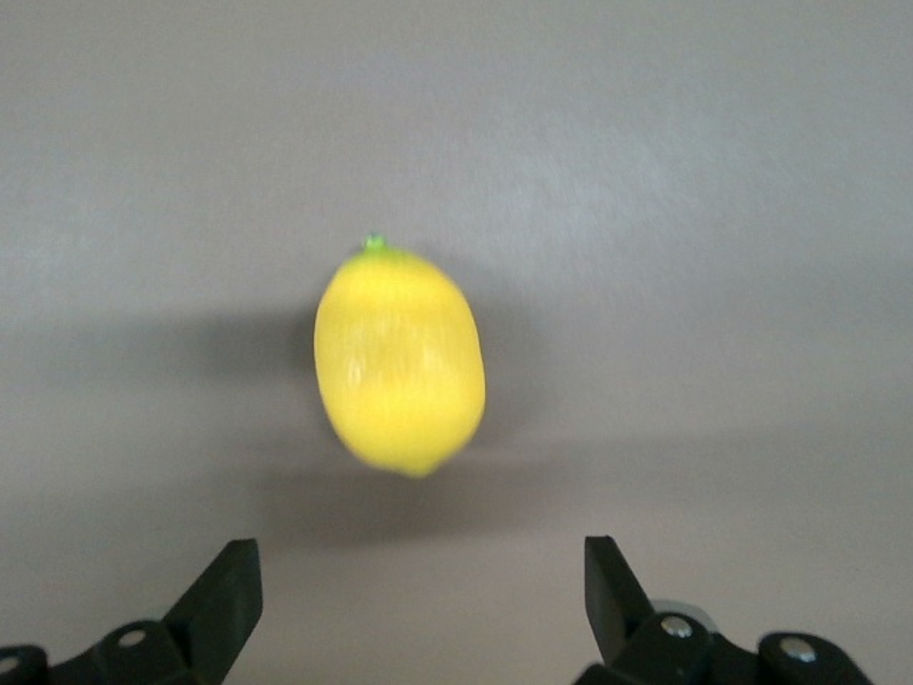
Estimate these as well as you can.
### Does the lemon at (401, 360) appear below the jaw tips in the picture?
No.

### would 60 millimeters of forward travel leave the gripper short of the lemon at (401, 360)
No.

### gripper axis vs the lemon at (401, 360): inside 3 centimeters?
No.

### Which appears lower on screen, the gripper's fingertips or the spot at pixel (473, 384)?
The gripper's fingertips.

